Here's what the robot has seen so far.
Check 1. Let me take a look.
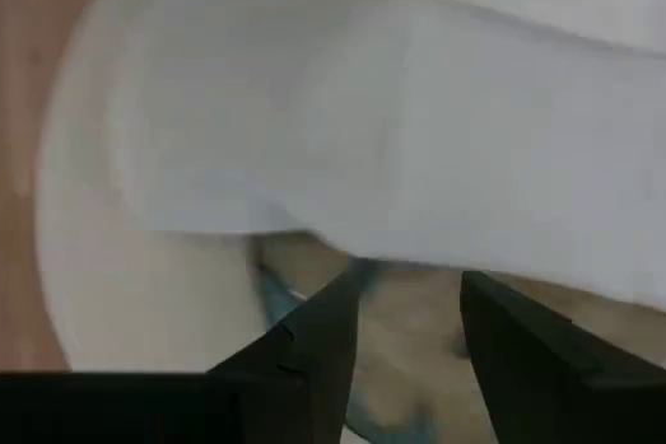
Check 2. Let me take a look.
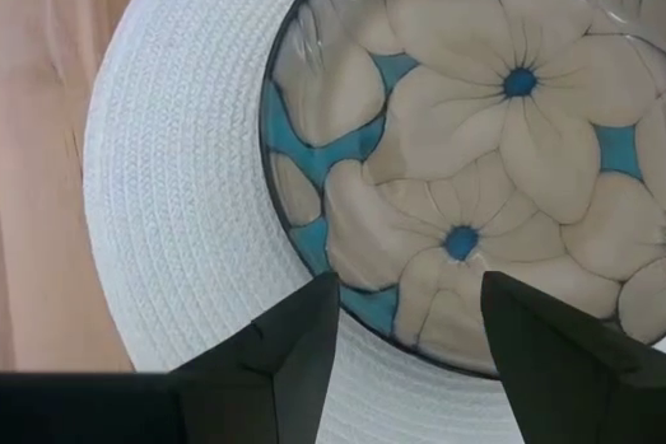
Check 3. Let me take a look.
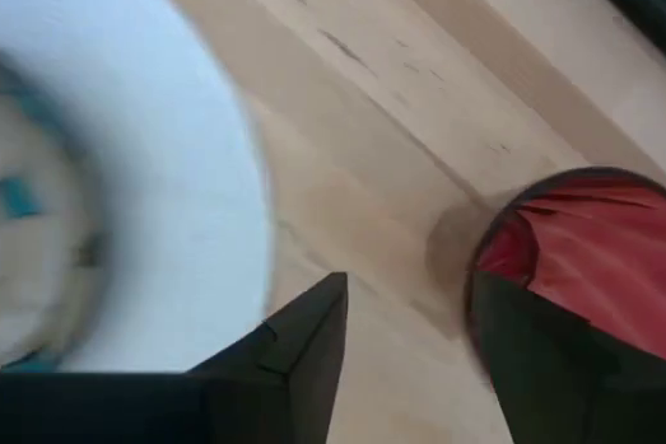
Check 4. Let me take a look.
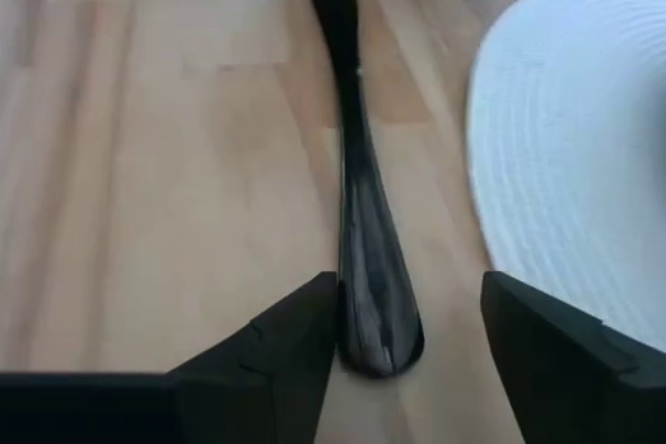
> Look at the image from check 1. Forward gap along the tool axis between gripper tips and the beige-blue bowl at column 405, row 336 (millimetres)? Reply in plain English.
Along where the gripper points, the separation between its tips and the beige-blue bowl at column 405, row 336 is 65 mm.
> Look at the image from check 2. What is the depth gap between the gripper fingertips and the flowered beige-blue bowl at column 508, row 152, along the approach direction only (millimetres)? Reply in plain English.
Counting only the direction the gripper points, the flowered beige-blue bowl at column 508, row 152 is ahead of the jaw tips by 94 mm.
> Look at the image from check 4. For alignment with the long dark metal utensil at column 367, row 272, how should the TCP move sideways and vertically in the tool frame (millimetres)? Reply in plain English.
The gripper is lined up with the long dark metal utensil at column 367, row 272 once it moves 11 mm to the left and 0 mm up.
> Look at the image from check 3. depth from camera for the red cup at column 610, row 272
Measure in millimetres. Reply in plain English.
Looking through the camera, the red cup at column 610, row 272 is about 255 mm away.
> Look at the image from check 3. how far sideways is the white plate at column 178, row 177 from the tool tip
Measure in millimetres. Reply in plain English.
The left-right offset of the white plate at column 178, row 177 with respect to the end effector is 116 mm to the left.
